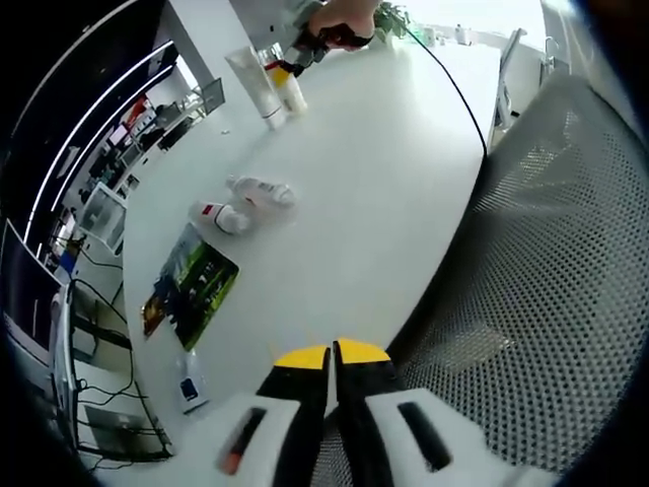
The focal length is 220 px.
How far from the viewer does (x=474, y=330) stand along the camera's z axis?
0.12 metres

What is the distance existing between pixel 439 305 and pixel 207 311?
218 mm

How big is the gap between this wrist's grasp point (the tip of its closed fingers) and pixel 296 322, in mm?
47

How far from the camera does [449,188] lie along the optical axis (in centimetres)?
18.6

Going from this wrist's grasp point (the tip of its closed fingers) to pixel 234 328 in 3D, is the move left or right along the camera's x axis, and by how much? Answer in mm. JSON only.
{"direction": "left", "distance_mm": 85}

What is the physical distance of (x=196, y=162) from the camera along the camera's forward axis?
0.44 metres

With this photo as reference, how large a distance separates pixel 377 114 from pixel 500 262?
0.29 m

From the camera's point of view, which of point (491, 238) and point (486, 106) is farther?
point (486, 106)

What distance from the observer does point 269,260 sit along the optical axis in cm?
20.4

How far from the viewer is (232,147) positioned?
396mm

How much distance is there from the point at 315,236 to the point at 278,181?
0.11 m

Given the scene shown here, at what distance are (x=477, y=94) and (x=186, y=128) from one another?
2989 millimetres

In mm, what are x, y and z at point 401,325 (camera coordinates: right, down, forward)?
(52, 58, 140)

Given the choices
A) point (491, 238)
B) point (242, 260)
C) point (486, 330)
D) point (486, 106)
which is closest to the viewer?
point (486, 330)

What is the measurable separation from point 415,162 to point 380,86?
0.30 meters

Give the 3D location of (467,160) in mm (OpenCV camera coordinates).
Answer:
(162, -97, 197)

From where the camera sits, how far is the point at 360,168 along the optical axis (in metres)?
0.23

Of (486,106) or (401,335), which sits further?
(486,106)

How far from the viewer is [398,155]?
0.753 feet

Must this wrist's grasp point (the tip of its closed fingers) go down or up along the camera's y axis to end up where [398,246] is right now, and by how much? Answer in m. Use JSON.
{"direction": "up", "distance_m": 0.049}

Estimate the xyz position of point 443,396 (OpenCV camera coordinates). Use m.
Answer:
(0.077, 0.102, 0.101)

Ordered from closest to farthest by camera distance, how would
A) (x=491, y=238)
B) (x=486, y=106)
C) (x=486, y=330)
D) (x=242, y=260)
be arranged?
(x=486, y=330) → (x=491, y=238) → (x=242, y=260) → (x=486, y=106)

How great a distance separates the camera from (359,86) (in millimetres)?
397

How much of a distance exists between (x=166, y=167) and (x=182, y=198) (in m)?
0.39

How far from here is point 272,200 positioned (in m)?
0.22

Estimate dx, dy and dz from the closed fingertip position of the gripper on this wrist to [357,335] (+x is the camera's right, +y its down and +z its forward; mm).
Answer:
(24, 16, 21)

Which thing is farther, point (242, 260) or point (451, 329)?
point (242, 260)
